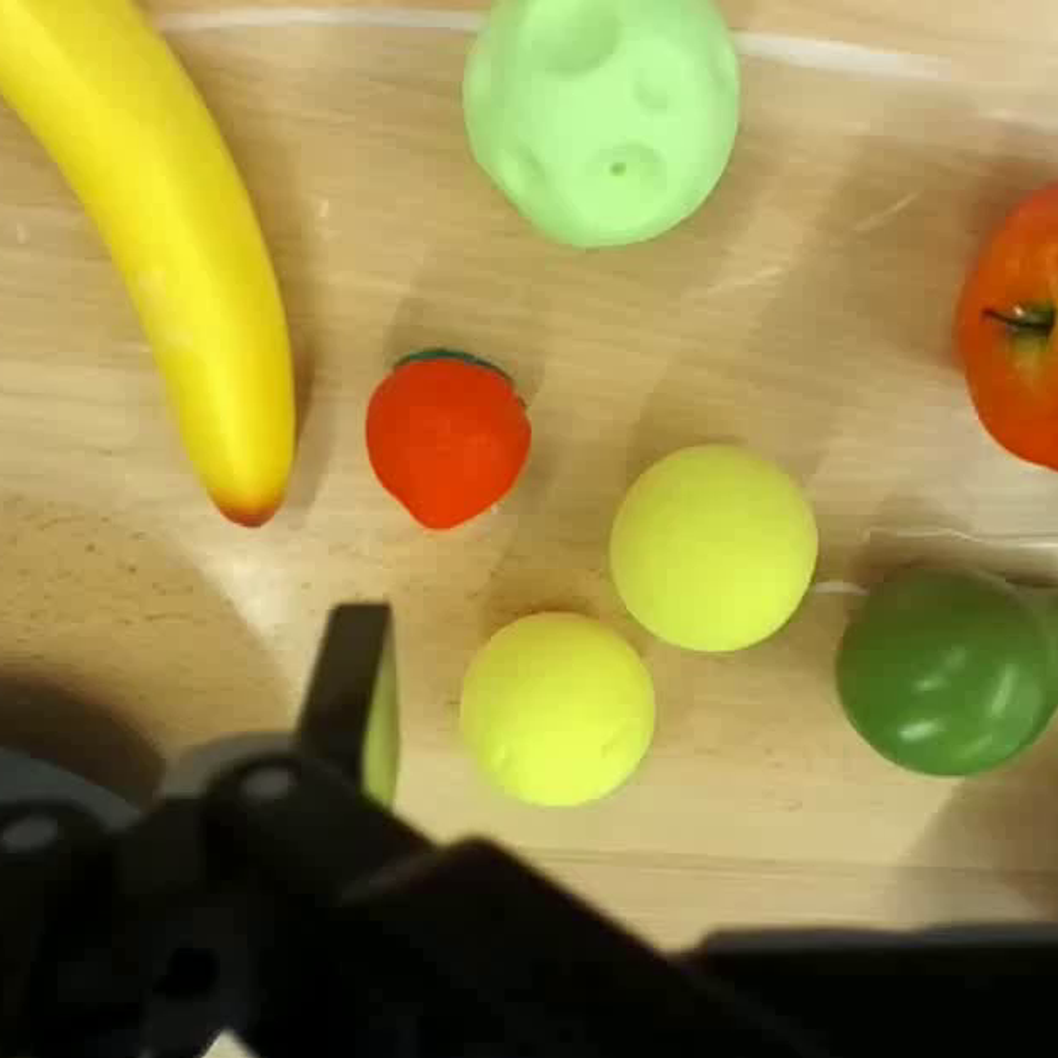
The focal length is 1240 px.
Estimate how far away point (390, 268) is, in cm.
33.5
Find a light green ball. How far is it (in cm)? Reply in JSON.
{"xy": [598, 122], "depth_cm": 28.1}
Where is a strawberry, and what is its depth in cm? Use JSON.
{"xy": [447, 437], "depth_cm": 32.0}
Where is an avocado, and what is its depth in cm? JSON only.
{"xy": [950, 676], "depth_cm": 37.0}
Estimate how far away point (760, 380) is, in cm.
35.7
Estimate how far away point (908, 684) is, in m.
0.375
